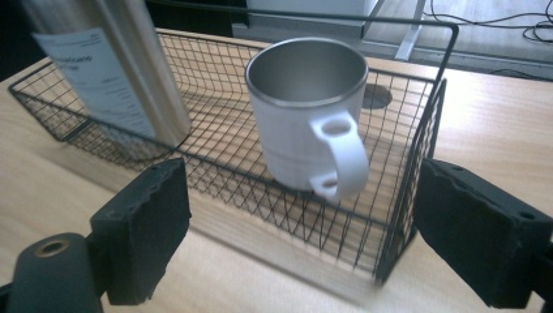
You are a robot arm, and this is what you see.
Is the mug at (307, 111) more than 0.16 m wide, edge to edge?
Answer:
No.
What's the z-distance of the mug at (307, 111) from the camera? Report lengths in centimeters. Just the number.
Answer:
18
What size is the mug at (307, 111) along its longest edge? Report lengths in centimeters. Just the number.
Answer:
12
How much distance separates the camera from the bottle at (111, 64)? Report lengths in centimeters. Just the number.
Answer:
22
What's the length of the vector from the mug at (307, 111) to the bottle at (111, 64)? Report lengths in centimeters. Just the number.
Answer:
16
